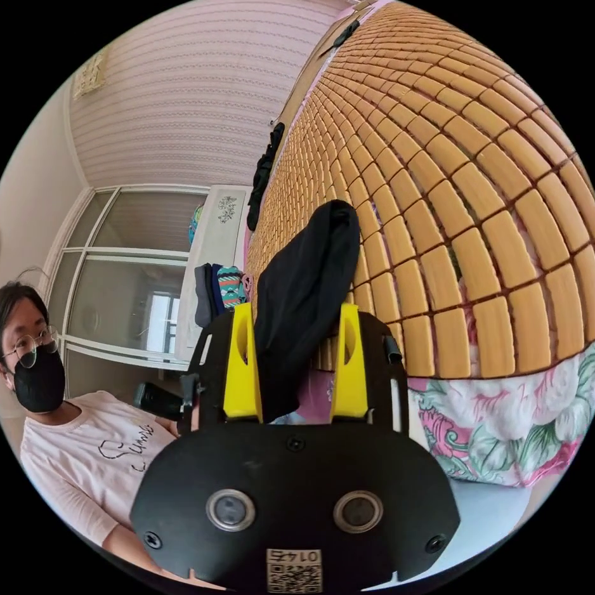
* **pixel x=221, y=347 depth estimate:** 80 millimeters
* **lens-to-pixel x=221, y=236 distance:** 1377 millimeters
* **pixel x=359, y=271 / pixel x=221, y=236 distance:** 1502 millimeters
* **pixel x=221, y=240 depth value:** 1368 millimeters
* **pixel x=359, y=271 distance from viewpoint:** 143 millimeters
* **pixel x=221, y=240 distance from pixel x=221, y=347:** 1510 millimeters
